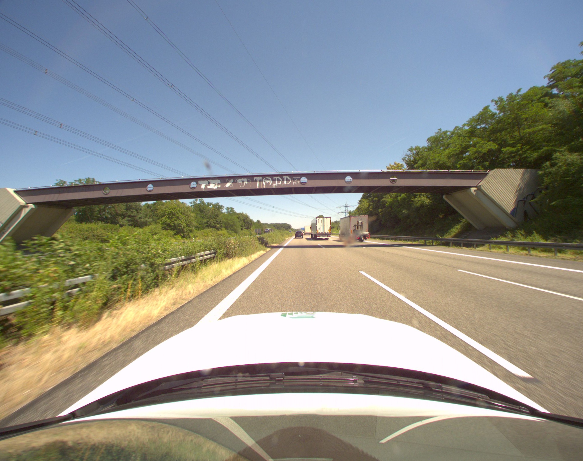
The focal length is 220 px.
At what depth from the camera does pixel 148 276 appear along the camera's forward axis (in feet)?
18.4

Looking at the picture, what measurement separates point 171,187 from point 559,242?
93.8ft

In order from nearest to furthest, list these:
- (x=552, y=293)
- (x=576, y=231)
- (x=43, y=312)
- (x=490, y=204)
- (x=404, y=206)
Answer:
1. (x=43, y=312)
2. (x=552, y=293)
3. (x=576, y=231)
4. (x=490, y=204)
5. (x=404, y=206)

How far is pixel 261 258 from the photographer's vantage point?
12688 millimetres

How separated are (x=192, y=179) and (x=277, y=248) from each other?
9.87m

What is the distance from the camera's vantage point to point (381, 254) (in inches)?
552

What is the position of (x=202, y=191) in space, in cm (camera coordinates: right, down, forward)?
(-851, -339, 2005)

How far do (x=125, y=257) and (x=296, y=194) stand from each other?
61.6ft

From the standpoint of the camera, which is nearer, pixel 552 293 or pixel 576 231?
pixel 552 293

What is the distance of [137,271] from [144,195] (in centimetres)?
1831

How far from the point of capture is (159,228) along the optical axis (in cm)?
4653

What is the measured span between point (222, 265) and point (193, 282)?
222 cm

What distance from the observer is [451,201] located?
22.4 metres

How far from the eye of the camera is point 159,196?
21.1m

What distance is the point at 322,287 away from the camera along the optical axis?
19.5 feet

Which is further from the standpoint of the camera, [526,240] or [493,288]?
[526,240]

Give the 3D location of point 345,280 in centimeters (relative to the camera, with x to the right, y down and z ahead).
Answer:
(155, 157, 684)

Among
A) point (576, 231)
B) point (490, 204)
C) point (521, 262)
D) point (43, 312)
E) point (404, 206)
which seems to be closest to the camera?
point (43, 312)

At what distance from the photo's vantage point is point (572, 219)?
14.5 meters

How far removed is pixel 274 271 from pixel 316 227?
28.0 m

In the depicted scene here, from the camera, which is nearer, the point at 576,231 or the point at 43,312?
the point at 43,312

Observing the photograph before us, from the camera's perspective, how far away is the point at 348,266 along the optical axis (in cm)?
946

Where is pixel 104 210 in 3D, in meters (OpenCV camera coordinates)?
(-42.37, -4.17, 48.40)
